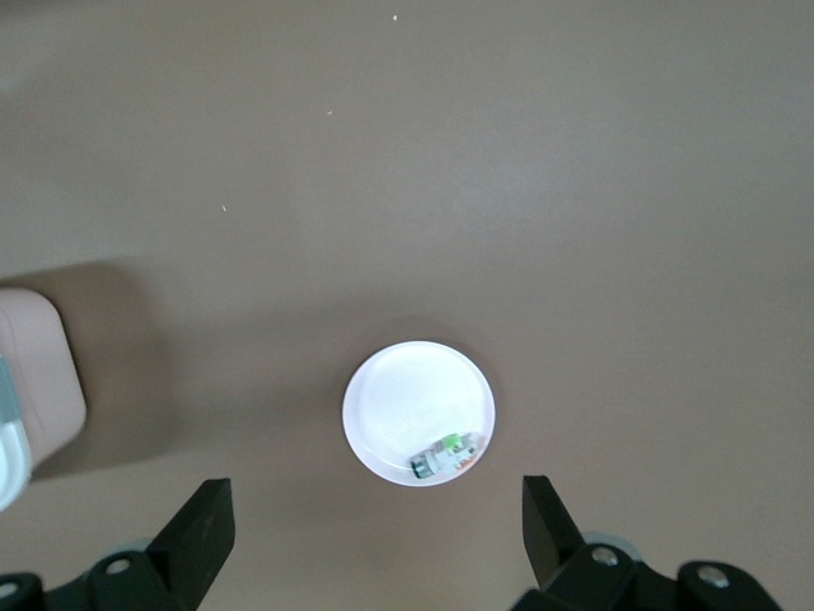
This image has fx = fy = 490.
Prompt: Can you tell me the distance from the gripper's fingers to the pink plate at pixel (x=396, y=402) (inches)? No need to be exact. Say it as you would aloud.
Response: eighteen inches

